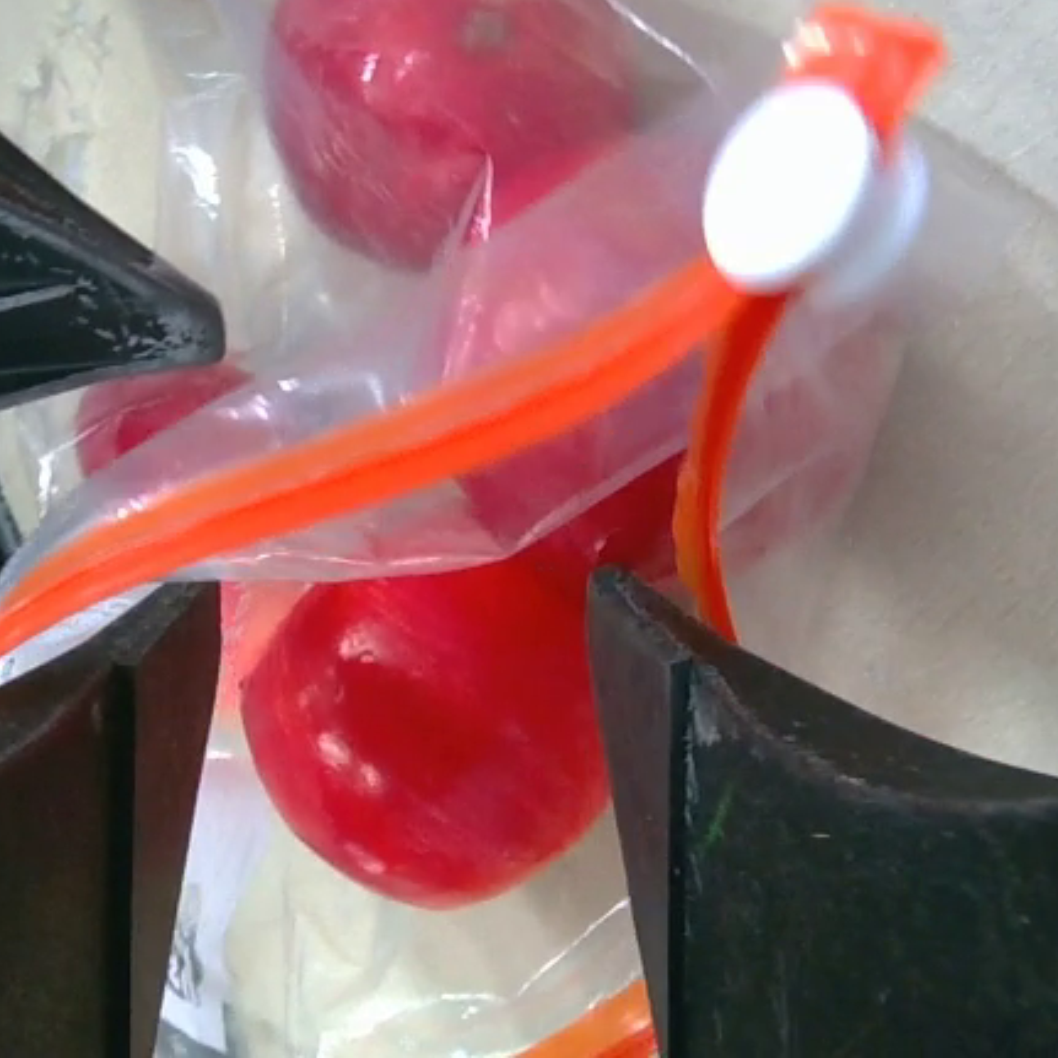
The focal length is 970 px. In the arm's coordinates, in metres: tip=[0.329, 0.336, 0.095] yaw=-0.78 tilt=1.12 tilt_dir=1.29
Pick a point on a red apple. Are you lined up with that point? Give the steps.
Red apple: at (445, 52)
Going straight down, the gripper lands at: (499, 575)
Error right in the image ≈ -0.012 m
Error up in the image ≈ 0.096 m
Image right, in the arm's axes = (cos(yaw), sin(yaw)) = (cos(-0.78), sin(-0.78)) = (0.711, -0.703)
Image up, in the arm's axes = (-sin(yaw), cos(yaw)) = (0.703, 0.711)
Move = error right × image right + error up × image up = -0.012 × (0.711, -0.703) + 0.096 × (0.703, 0.711) = (0.059, 0.077) m
Goal = tip + move = (0.329, 0.336) + (0.059, 0.077) = (0.388, 0.413) m
Length of the move = √(0.059² + 0.077²) = 0.097 m
Lined up (within 0.02 m)? 0.097 ≥ 0.02, so no
